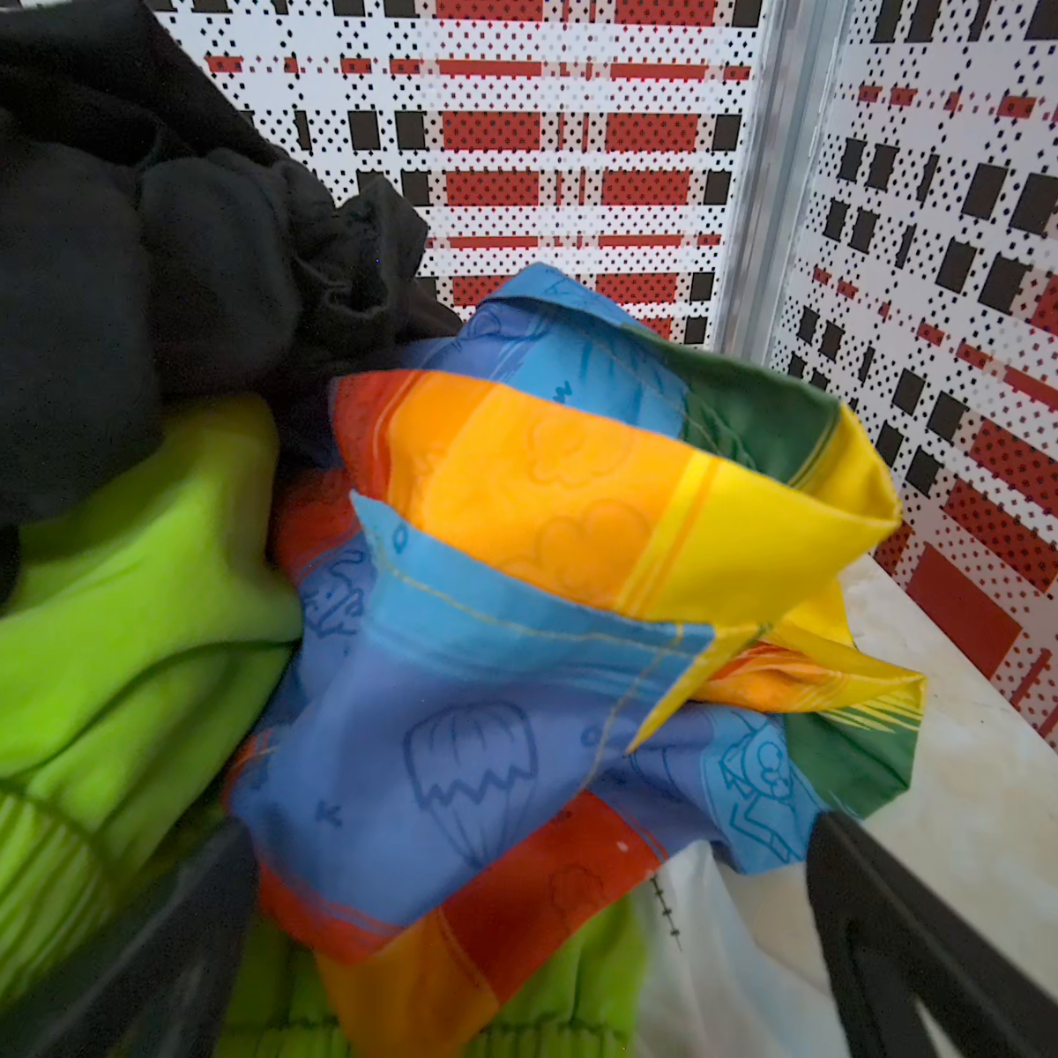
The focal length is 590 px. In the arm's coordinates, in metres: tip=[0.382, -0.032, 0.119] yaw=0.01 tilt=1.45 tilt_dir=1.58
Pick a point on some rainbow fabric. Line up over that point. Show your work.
Rainbow fabric: pixel (506, 596)
Going straight down, the gripper lands at: (527, 994)
Offset right in the picture ≈ -0.004 m
Offset up in the picture ≈ 0.013 m
Picture right, in the arm's axes = (cos(yaw), sin(yaw)) = (cos(0.01), sin(0.01)) = (1.000, 0.010)
Picture up, in the arm's axes = (-sin(yaw), cos(yaw)) = (-0.010, 1.000)
Move = offset right * picture right + offset up * picture up = -0.004 * (1.000, 0.010) + 0.013 * (-0.010, 1.000) = (-0.004, 0.013) m
Target = tip + move = (0.382, -0.032) + (-0.004, 0.013) = (0.378, -0.019) m
Length of the move = sqrt((-0.004)^2 + 0.013^2) = 0.014 m
Lined up before the move (within 0.02 m)? 0.014 < 0.02, so yes
